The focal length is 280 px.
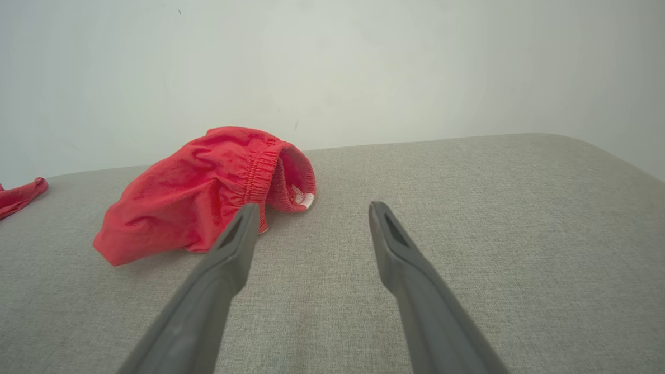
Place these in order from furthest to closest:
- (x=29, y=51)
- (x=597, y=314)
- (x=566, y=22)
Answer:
1. (x=29, y=51)
2. (x=566, y=22)
3. (x=597, y=314)

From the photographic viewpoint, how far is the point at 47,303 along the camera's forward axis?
0.219 meters

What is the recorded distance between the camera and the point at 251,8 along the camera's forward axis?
0.529 metres

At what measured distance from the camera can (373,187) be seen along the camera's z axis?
324 millimetres

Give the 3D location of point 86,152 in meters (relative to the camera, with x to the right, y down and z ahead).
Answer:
(-0.639, -0.090, 0.685)

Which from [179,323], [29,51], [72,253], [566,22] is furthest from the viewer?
[29,51]

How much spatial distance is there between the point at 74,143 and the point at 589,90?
3.896 ft

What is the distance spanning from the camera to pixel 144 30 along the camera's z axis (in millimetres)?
554

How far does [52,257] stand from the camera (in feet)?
0.880

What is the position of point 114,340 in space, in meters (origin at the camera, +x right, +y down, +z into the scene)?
(-0.162, 0.114, 0.187)

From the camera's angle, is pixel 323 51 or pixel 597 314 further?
pixel 323 51

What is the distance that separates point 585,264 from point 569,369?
9.4 centimetres

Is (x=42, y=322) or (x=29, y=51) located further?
(x=29, y=51)

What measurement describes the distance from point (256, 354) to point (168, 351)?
0.139 metres

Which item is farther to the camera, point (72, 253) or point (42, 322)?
point (72, 253)

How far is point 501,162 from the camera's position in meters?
0.358

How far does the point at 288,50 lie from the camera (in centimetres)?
55.8

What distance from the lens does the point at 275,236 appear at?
0.262 m

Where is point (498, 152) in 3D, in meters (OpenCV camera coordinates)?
(0.233, -0.048, 0.391)

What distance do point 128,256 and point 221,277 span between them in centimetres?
19.6

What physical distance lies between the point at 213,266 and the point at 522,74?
0.666 meters

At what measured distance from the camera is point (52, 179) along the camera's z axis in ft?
1.654

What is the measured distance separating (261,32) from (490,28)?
429 millimetres
